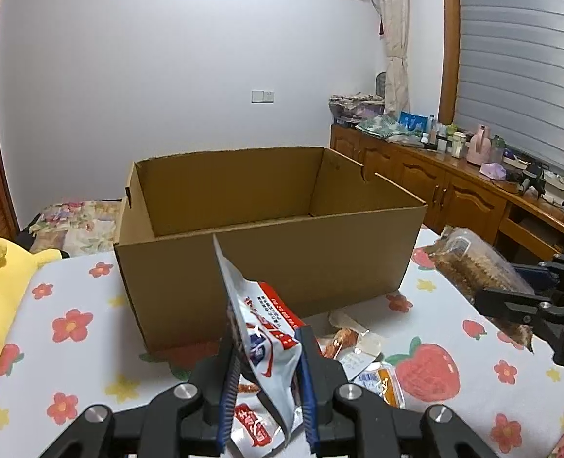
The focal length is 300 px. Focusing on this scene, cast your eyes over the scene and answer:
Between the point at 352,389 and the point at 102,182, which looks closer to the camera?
the point at 352,389

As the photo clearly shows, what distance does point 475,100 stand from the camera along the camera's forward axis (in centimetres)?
149.8

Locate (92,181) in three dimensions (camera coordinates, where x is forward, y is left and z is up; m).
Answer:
(1.763, 1.314, 0.364)

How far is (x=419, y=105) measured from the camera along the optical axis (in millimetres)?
1877

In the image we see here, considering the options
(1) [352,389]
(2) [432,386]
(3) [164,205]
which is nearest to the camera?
(1) [352,389]

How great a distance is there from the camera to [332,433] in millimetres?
63

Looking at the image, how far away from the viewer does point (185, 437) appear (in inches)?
2.32

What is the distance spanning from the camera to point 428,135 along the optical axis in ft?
5.62

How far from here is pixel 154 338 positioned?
0.24 m

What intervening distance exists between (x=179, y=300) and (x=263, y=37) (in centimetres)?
210.9

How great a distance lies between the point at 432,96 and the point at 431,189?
80.7cm

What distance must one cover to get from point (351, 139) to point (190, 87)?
3.907 ft

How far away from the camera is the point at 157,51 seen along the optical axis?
157.1cm

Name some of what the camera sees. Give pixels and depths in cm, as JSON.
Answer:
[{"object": "open cardboard box", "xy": [273, 251], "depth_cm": 24.3}, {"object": "wooden cabinet", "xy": [467, 192], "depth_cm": 125.4}]

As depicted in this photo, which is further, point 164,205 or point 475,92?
point 475,92

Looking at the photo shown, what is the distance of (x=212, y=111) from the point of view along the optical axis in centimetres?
192.2

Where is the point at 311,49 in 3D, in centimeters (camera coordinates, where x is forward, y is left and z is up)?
(195.4, -23.3, 136.4)

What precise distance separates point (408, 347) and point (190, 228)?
13.78 inches
